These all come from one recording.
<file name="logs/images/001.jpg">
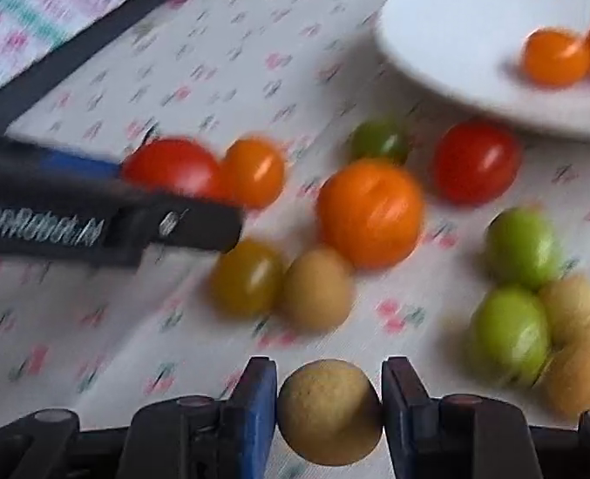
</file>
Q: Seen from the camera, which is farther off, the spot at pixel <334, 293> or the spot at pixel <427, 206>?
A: It would be the spot at pixel <427, 206>.
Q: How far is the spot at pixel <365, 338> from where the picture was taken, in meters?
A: Maybe 0.228 m.
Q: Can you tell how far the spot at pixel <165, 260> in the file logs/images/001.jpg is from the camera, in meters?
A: About 0.273 m from the camera.
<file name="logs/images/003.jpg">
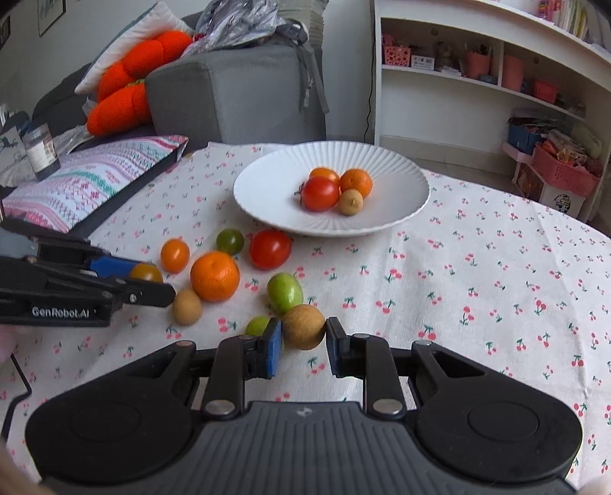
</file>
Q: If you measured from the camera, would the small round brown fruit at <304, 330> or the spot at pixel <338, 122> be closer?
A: The small round brown fruit at <304, 330>, I think.
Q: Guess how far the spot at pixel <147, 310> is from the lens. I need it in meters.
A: I'd estimate 0.225 m.
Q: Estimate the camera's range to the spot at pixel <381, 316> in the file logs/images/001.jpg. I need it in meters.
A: Estimated at 0.234 m.
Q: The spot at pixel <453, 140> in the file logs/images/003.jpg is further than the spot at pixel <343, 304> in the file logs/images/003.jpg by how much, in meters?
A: Just about 0.900 m.
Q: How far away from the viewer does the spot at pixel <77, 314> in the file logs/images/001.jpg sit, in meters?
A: I'd say 0.257 m.
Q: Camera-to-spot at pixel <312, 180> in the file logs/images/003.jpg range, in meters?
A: Roughly 0.292 m from the viewpoint.
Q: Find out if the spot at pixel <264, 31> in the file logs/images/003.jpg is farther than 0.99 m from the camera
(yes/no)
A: No.
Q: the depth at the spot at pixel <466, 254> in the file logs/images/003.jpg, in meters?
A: The spot at pixel <466, 254> in the file logs/images/003.jpg sits about 0.255 m away.
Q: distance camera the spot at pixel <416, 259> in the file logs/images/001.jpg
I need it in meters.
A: Roughly 0.253 m from the viewpoint.
